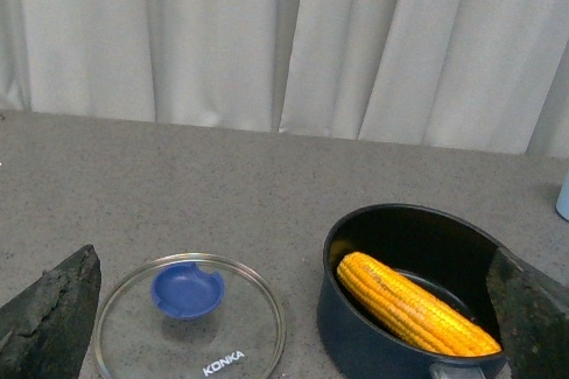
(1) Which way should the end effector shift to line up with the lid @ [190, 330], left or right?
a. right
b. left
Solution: b.
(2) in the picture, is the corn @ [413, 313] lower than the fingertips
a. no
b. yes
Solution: b.
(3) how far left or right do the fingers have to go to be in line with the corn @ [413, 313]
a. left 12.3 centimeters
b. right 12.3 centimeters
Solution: b.
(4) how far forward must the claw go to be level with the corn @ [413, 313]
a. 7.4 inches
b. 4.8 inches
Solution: a.
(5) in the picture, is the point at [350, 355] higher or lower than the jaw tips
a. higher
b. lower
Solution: b.
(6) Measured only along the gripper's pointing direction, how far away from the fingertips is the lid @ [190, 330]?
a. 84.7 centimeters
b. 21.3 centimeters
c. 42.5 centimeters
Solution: b.
